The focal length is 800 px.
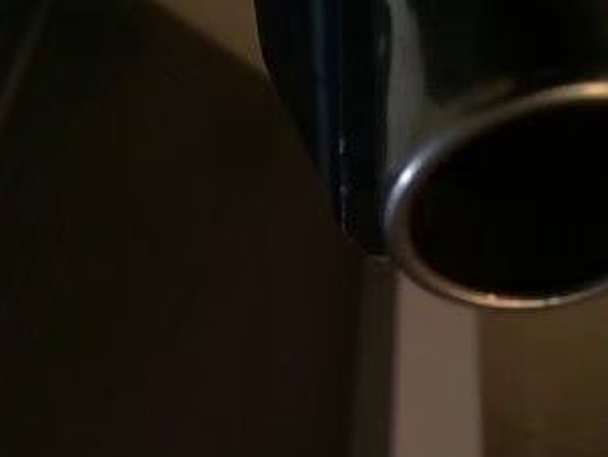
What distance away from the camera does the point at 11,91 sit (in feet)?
2.619

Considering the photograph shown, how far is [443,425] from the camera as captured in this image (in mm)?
868

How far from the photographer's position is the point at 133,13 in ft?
3.114

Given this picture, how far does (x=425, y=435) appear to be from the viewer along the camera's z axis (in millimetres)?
846

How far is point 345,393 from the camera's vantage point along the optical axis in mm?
888

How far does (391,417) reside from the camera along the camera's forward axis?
835 mm

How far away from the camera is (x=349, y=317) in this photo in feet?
3.098
